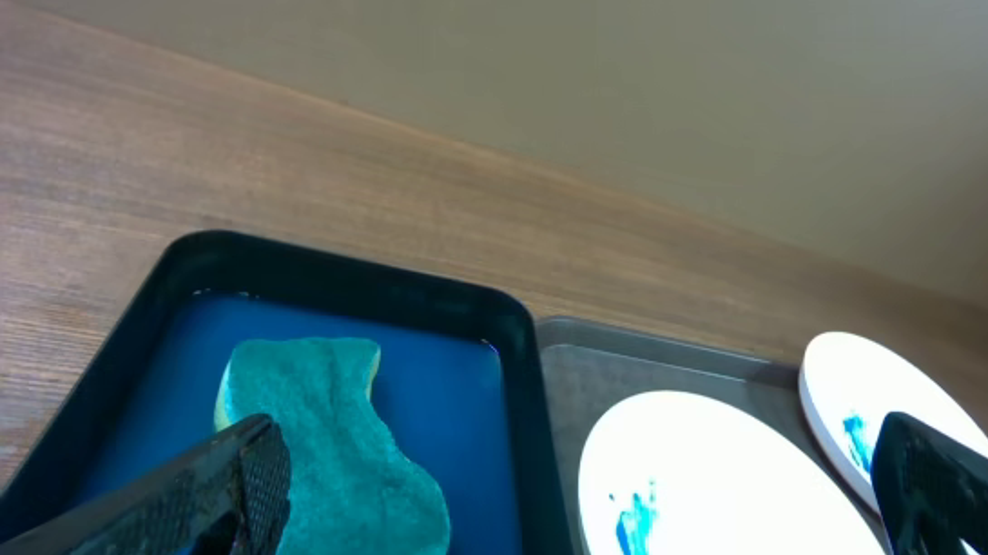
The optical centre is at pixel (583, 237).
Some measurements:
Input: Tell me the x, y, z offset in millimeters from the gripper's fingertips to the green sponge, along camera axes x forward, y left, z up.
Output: (124, 78, -68)
